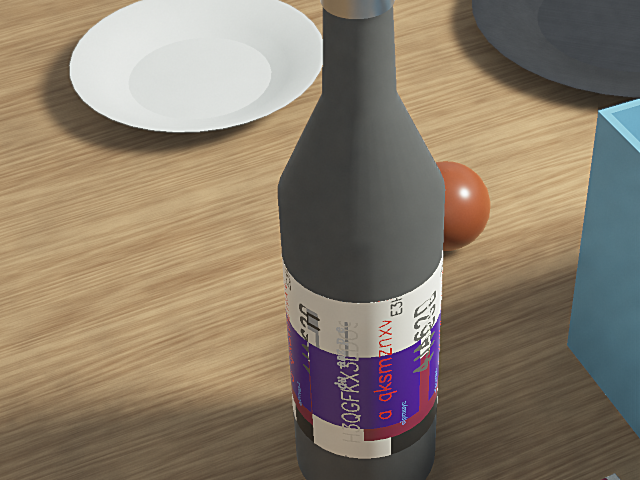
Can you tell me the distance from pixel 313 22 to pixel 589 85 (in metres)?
0.234

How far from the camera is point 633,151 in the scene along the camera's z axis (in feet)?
2.060

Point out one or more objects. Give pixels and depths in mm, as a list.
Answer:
- plate (196,62): 991 mm

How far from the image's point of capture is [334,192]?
55.2cm

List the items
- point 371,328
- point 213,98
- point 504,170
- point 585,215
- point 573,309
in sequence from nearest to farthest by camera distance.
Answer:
point 371,328 → point 585,215 → point 573,309 → point 504,170 → point 213,98

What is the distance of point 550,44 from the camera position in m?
0.992

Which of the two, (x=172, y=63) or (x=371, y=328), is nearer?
(x=371, y=328)

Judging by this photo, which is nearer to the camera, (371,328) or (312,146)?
(312,146)

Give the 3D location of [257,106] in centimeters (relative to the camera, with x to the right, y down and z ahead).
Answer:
(-4.5, -9.7, 93.7)

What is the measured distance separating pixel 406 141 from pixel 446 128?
14.86 inches

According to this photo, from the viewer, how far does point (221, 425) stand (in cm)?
72.5

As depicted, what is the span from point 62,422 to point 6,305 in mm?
108

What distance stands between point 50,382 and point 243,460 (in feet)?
0.428

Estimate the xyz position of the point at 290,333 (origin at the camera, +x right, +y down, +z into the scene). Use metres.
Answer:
(-0.014, 0.046, 0.630)

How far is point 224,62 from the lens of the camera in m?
0.990

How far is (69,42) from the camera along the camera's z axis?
1.026 metres

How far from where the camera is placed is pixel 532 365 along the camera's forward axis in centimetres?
75.1

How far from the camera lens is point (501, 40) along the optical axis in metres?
0.978
